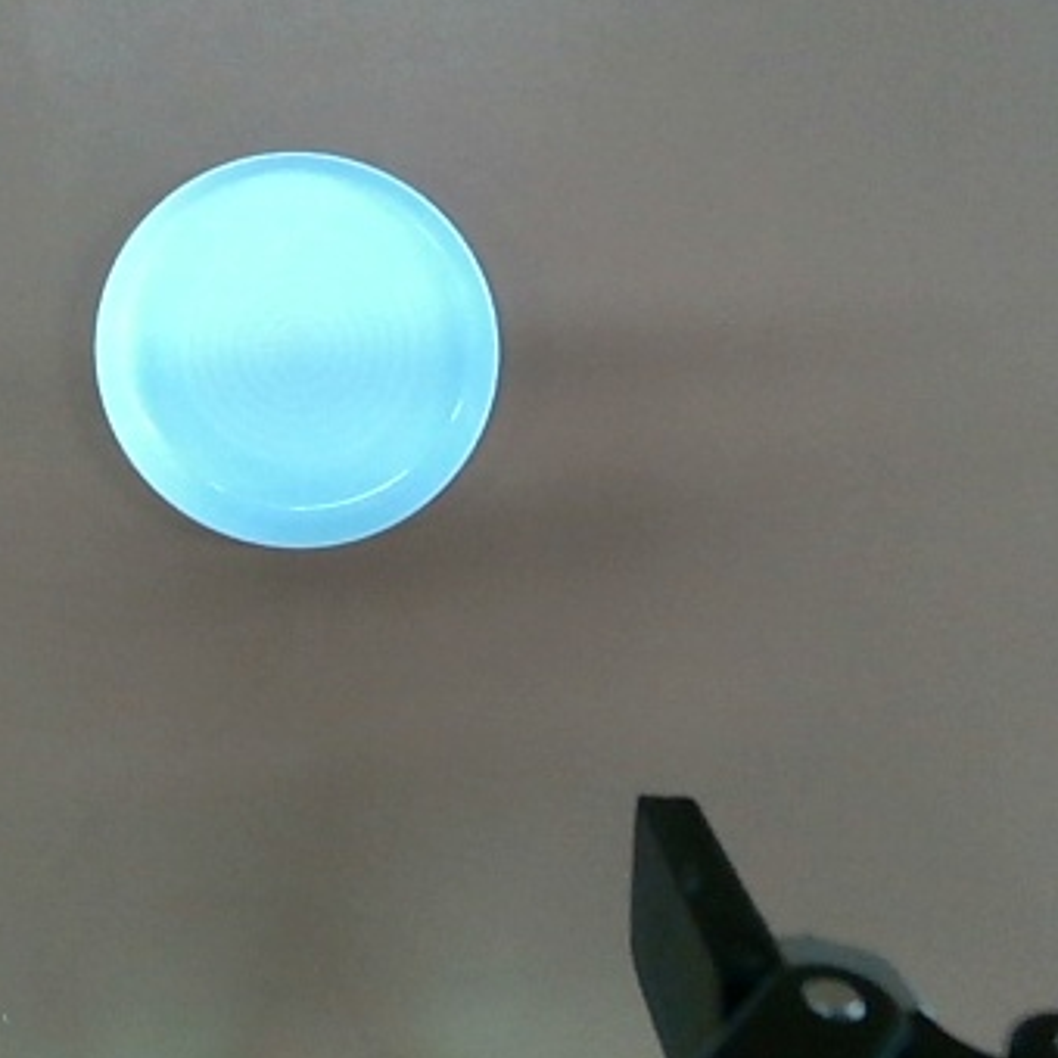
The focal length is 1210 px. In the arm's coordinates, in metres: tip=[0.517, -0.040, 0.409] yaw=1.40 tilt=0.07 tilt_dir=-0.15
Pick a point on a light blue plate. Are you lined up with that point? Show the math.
Light blue plate: at (297, 346)
Where the gripper would land: (338, 351)
Offset right in the picture ≈ -0.019 m
Offset up in the picture ≈ 0.003 m
Picture right, in the arm's axes = (cos(yaw), sin(yaw)) = (cos(1.40), sin(1.40)) = (0.170, 0.985)
Picture up, in the arm's axes = (-sin(yaw), cos(yaw)) = (-0.985, 0.170)
Move = offset right · picture right + offset up · picture up = -0.019 · (0.170, 0.985) + 0.003 · (-0.985, 0.170) = (-0.006, -0.018) m
Goal = tip + move = (0.517, -0.040) + (-0.006, -0.018) = (0.511, -0.058) m
Distance to move = √((-0.006)² + (-0.018)²) = 0.019 m
Lined up (within 0.02 m)? 0.019 < 0.02, so yes
